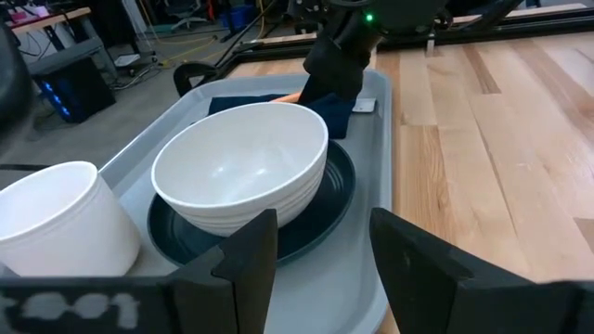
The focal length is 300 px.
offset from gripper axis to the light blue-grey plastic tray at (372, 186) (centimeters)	6.2 right and 6.0 down
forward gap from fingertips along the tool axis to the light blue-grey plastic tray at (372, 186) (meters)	0.177
